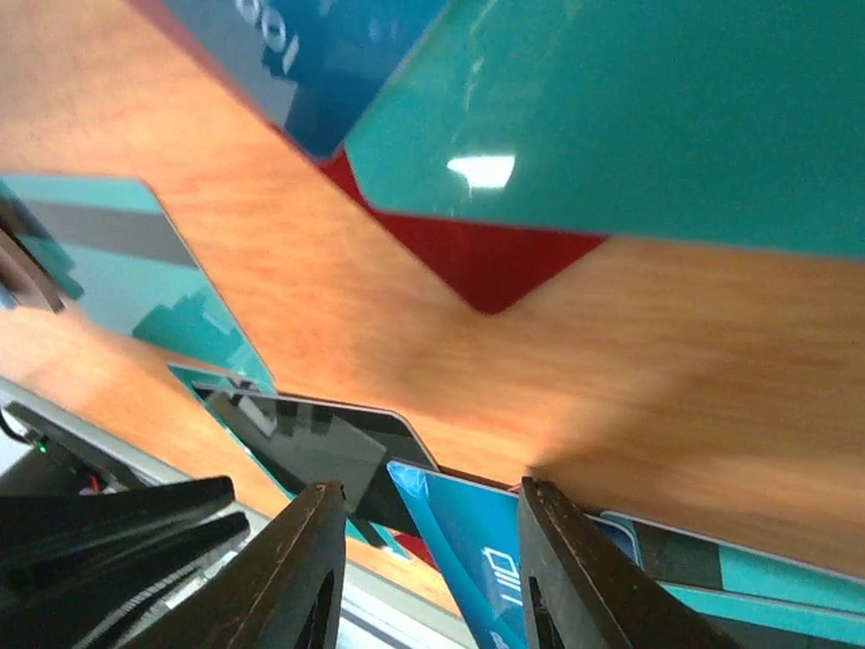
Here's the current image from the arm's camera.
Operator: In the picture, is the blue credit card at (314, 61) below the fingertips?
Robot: No.
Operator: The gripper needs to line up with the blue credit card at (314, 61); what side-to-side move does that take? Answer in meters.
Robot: 0.012 m to the left.
